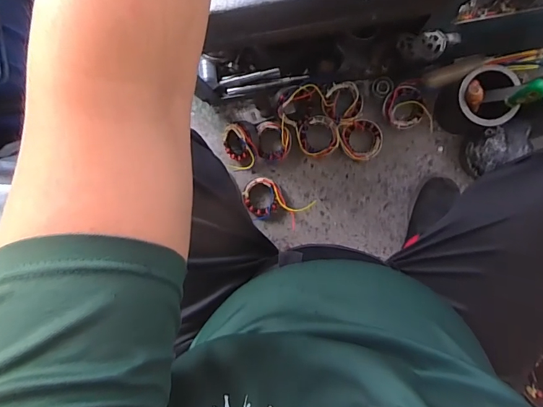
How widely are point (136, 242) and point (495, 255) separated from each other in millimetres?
414

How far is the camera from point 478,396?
332mm

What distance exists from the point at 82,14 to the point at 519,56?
3.163 ft

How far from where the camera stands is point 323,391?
0.299 metres

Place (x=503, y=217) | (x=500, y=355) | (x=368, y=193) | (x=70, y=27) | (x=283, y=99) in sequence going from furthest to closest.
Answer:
(x=368, y=193) → (x=283, y=99) → (x=500, y=355) → (x=503, y=217) → (x=70, y=27)

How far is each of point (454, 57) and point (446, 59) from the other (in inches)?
0.66

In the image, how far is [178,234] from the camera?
237 millimetres

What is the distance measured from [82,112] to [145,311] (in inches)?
4.13

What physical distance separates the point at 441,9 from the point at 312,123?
0.351 metres

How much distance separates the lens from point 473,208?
473 millimetres

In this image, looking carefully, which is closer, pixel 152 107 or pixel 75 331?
pixel 75 331

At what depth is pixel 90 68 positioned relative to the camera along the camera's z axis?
0.613ft

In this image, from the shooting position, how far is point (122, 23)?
18.6cm

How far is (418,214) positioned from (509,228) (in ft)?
1.404

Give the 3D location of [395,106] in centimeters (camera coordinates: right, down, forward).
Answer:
(27.2, -21.2, 86.6)

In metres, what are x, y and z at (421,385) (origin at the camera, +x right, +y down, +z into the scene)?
(0.126, 0.152, 0.331)

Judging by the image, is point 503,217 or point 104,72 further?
point 503,217

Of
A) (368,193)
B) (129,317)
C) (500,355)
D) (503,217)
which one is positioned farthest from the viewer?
(368,193)

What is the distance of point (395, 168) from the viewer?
2.959 ft

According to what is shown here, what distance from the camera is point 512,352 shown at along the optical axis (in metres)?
0.498

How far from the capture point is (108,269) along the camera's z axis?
19.9cm

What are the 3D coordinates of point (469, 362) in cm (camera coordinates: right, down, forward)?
(18.7, 15.1, 37.3)

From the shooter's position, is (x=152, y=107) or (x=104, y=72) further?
(x=152, y=107)
